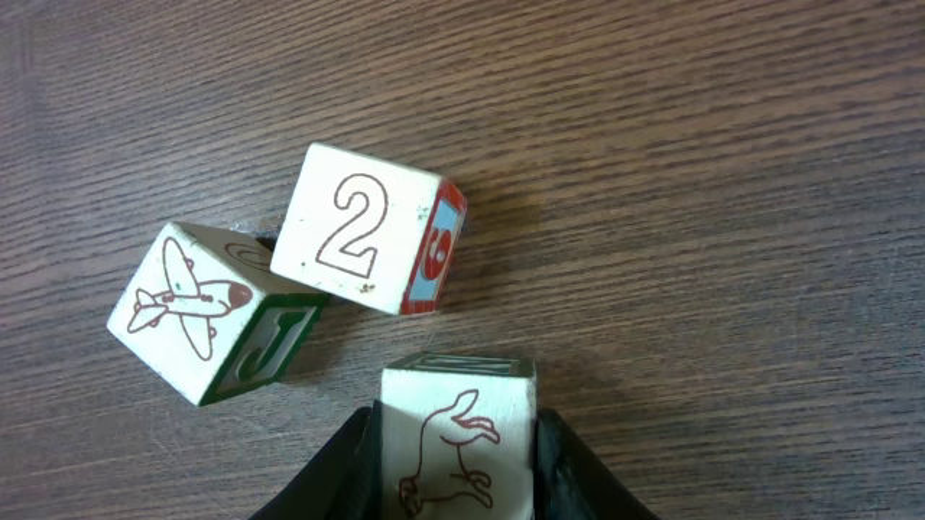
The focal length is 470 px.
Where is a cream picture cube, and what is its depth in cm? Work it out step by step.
Position in the image: (457, 397)
Edge pixels: (383, 436), (532, 436)
Apparent size = 532 - 383 = 149 px
True size ≈ 2.7 cm
Depth = focal length * true size / apparent size = 470 * 2.7 / 149 = 8.5 cm
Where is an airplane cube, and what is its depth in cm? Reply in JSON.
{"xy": [213, 318], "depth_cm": 9.8}
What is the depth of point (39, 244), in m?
0.147
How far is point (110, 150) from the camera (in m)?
0.145
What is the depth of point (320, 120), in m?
0.132
